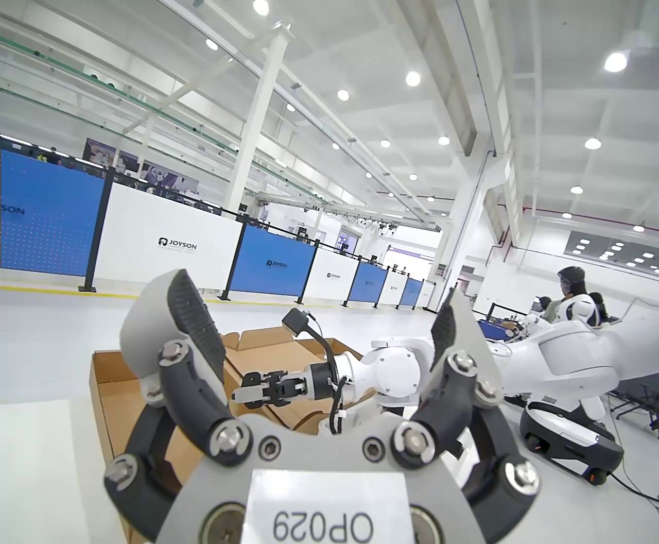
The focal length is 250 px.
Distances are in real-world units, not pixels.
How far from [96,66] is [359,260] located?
6.123 m

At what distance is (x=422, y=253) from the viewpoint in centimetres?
730.5

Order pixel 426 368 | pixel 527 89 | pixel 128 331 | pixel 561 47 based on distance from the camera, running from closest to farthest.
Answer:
pixel 128 331 < pixel 426 368 < pixel 561 47 < pixel 527 89

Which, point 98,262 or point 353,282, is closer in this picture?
point 98,262

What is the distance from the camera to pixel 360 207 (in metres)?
6.880

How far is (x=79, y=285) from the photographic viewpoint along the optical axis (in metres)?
2.266

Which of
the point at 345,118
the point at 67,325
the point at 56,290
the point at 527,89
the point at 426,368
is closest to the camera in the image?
the point at 426,368

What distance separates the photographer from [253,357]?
645 millimetres

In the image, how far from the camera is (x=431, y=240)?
23.969 feet

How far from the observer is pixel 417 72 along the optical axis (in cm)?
384.3

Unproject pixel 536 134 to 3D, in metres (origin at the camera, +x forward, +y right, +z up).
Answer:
(4.685, 4.400, 2.934)

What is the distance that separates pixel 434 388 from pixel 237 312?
10.333 feet

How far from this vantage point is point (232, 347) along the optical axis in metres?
0.648

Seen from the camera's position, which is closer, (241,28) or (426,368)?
(426,368)

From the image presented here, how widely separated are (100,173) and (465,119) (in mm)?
6233

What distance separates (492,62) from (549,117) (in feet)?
6.799

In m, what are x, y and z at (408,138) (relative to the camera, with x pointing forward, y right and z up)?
(5.724, 2.071, 3.294)

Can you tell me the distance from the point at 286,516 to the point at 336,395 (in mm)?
347

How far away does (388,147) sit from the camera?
6.278 metres

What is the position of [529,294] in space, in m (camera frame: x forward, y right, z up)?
(6.987, 6.119, -0.465)

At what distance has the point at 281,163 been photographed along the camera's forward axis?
6.257m

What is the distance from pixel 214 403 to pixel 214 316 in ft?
9.395

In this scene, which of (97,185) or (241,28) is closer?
(97,185)
